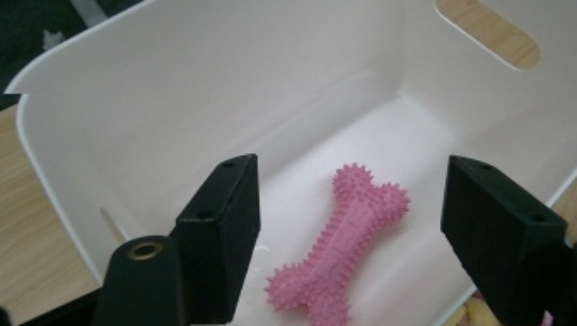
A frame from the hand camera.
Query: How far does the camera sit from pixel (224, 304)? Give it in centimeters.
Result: Approximately 7.6 centimeters.
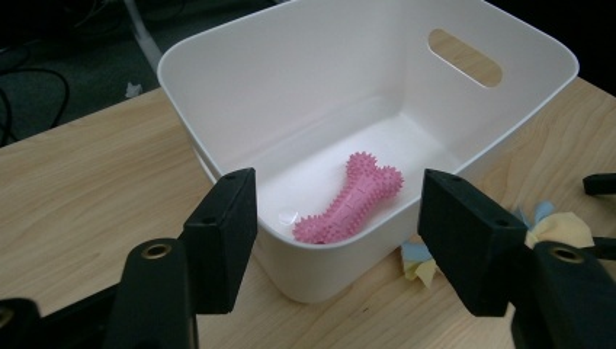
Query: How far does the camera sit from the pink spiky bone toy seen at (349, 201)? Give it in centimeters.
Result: Approximately 28.2 centimeters.
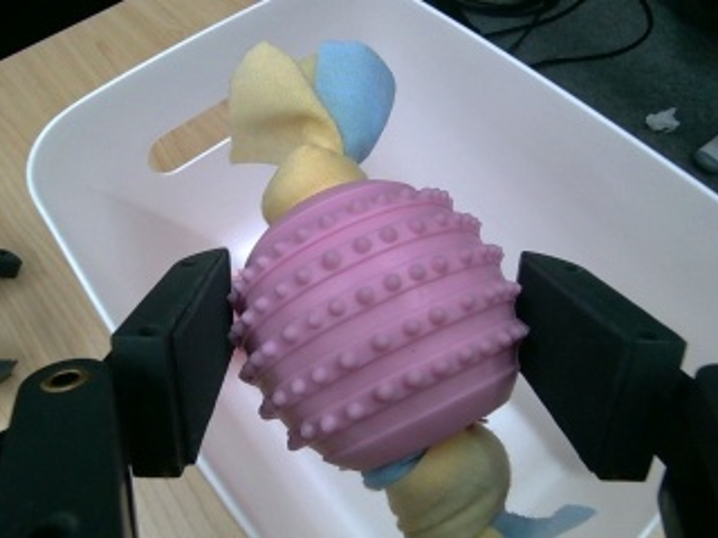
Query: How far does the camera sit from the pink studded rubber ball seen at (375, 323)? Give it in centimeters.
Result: Approximately 8.0 centimeters.
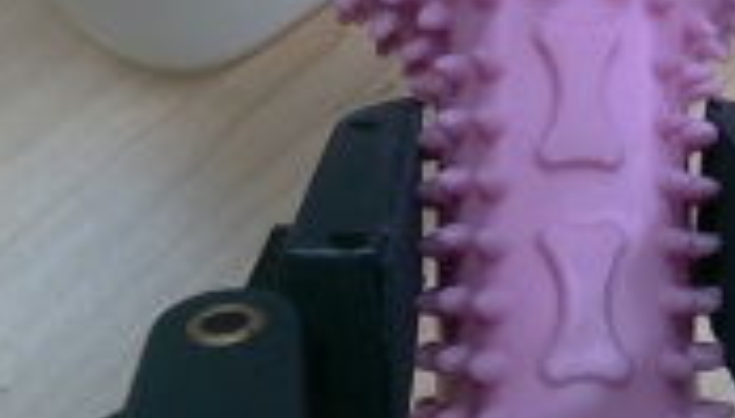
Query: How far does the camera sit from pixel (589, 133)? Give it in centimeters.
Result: Approximately 8.4 centimeters.
